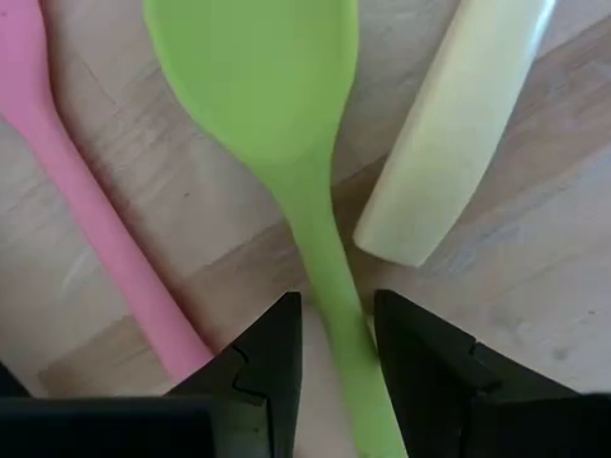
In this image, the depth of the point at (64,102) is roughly 11.7 cm.
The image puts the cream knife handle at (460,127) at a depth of 9.8 cm.
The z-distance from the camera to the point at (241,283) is 12.8 cm.
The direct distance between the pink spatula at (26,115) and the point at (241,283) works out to 7.8 cm.
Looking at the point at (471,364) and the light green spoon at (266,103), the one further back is the light green spoon at (266,103).
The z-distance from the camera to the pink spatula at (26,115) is 11.3 cm.
